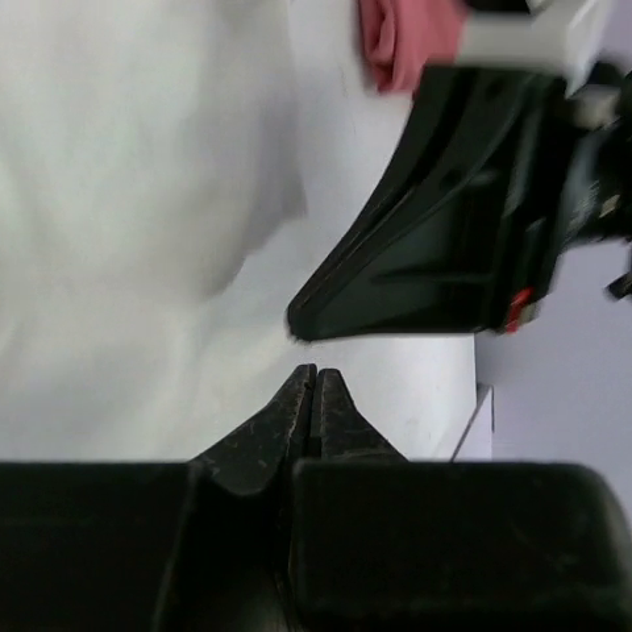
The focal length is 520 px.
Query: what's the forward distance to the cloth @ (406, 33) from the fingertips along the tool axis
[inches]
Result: Roughly 12.1 in ahead of the tips.
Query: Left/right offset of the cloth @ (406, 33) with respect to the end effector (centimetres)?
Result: Estimate: 5.3 cm right.
